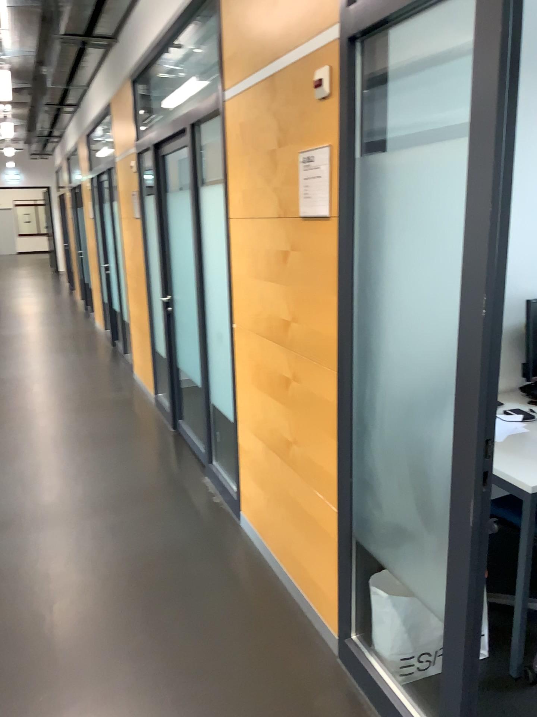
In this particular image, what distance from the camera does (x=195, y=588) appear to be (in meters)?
2.59

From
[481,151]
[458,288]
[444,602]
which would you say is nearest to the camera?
[481,151]

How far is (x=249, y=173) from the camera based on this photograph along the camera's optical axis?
2.33 m

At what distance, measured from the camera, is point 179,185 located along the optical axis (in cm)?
324

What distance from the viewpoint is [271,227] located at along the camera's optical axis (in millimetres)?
2307

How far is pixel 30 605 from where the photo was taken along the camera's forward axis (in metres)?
2.51

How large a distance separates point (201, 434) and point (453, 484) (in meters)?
2.55

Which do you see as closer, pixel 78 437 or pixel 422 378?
pixel 422 378

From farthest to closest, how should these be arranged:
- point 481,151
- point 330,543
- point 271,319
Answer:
1. point 271,319
2. point 330,543
3. point 481,151

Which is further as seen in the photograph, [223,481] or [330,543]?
[223,481]

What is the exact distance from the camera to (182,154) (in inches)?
124

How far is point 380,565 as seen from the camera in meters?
2.03

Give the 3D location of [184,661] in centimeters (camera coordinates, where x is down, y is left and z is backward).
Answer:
(113, 30, -217)

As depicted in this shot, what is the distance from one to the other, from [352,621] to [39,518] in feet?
6.18

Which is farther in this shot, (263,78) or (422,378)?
(263,78)

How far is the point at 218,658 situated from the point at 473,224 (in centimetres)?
179

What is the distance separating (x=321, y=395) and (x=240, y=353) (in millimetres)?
593

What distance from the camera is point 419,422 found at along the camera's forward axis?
5.21 feet

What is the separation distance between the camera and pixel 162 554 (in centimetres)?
286

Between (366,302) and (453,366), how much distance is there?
0.55m

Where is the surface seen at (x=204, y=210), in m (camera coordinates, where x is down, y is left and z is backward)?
(-0.67, 0.30, -2.83)

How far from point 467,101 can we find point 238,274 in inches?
42.7

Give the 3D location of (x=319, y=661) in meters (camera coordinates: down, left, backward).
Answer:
(1.12, -0.19, -2.15)
